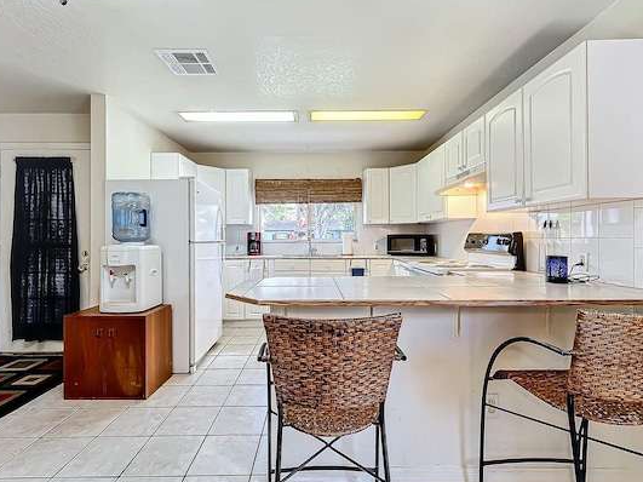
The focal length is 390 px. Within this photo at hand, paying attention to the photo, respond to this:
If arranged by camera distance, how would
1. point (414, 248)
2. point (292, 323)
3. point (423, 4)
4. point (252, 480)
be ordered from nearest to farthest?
1. point (292, 323)
2. point (252, 480)
3. point (423, 4)
4. point (414, 248)

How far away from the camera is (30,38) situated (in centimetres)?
247

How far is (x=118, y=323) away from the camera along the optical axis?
281cm

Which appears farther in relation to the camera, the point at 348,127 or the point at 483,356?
the point at 348,127

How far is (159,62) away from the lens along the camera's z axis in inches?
110

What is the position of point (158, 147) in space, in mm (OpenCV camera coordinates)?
(-1926, -1095, 4574)

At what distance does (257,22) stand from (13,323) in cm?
375

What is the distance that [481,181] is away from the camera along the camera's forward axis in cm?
312

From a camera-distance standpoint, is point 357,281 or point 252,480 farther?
point 357,281

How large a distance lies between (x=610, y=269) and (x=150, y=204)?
330 centimetres

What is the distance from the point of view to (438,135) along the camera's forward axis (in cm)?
483

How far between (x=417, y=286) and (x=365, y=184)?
3681 millimetres

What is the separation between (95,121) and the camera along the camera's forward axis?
3.40 metres

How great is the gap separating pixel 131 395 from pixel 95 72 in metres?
2.43

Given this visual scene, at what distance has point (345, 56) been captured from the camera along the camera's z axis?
272cm

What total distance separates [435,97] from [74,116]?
348cm

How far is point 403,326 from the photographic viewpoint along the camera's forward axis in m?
1.86

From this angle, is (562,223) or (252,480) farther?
(562,223)

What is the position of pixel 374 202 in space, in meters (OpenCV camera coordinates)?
(0.74, -0.52, 5.43)

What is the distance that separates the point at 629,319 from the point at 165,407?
2672 millimetres

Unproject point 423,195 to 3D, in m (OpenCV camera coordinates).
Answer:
(1.23, -0.54, 4.75)

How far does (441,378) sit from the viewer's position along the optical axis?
1.85 m

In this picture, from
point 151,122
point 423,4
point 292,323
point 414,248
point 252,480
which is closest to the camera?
point 292,323
